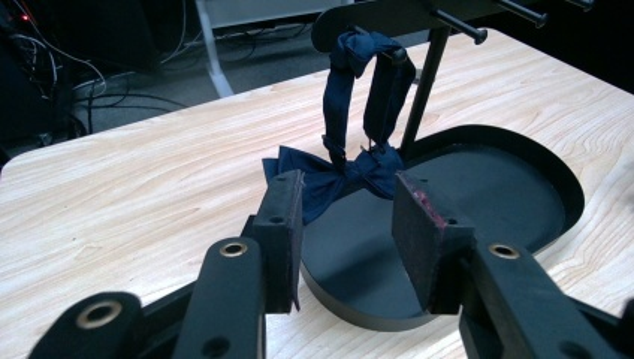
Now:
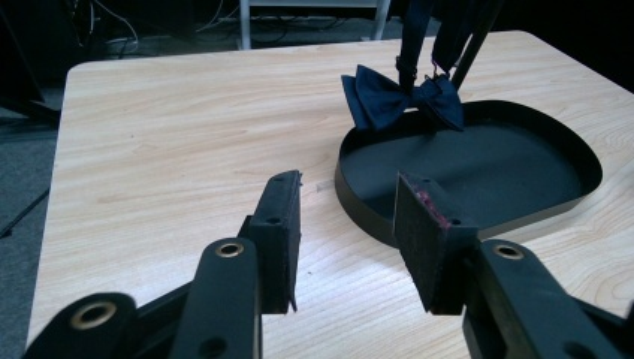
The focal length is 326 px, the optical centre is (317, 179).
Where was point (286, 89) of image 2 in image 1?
[239, 146]
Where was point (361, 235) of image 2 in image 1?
[330, 320]
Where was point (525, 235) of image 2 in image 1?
hidden
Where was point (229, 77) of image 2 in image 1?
[178, 143]
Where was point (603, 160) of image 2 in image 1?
[584, 173]
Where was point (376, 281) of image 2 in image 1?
out of view
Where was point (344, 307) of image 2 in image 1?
out of view
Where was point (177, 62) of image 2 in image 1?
[121, 134]
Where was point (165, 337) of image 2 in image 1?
on the gripper
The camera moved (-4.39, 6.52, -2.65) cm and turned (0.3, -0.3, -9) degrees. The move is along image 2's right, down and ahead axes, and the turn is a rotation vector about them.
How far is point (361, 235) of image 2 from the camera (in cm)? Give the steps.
In image 1: (330, 320)
Lens distortion: small
With the camera's turn undone = (330, 320) rotated by (-0.3, 0.3, 9) degrees = (309, 322)
Shift in y = 322 − 235 = 87 px
Pixels from centre = 322 − 179 = 143 px
Depth = (focal length × move down − pixels from centre × move ahead) ÷ shift = (326 × 6.52 − 143 × (-2.65)) ÷ 87 = (2125.52 − (-378.95)) ÷ 87 = 2504.47 ÷ 87 = 28.8 cm
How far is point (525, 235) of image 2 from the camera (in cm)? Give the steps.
In image 1: hidden, so can't triangulate
Estimated depth ≈ 30.6 cm
